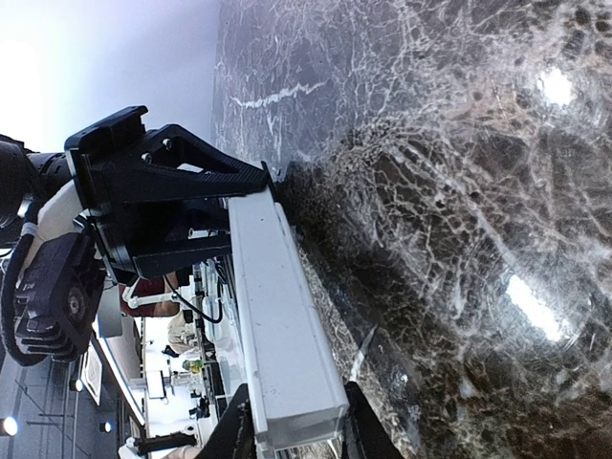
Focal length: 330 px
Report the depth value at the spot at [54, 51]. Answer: 47.0 cm
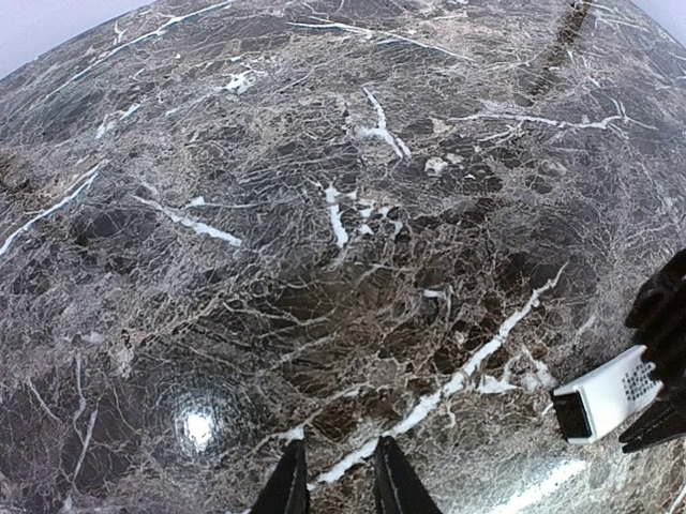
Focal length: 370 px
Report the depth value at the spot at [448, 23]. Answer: 29.1 cm
